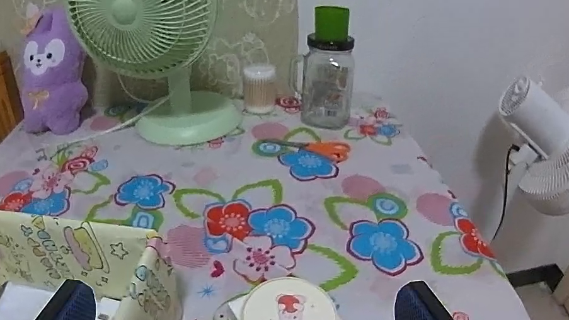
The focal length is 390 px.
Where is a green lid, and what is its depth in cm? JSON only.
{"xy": [332, 22], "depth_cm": 51.4}
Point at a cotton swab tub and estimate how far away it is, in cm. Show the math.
Position in the image: (258, 89)
Edge pixels: (259, 63), (260, 113)
Apparent size = √((260 − 259)² + (113 − 63)²) = 50 px
True size ≈ 8.4 cm
Depth = focal length × true size ÷ apparent size = 390 × 8.4 ÷ 50 = 65.5 cm
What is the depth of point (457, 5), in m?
0.610
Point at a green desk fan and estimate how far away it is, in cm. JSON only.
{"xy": [147, 17], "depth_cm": 42.4}
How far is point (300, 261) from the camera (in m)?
0.365
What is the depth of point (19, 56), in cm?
64.7
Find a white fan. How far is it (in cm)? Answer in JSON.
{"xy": [563, 149], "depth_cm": 54.9}
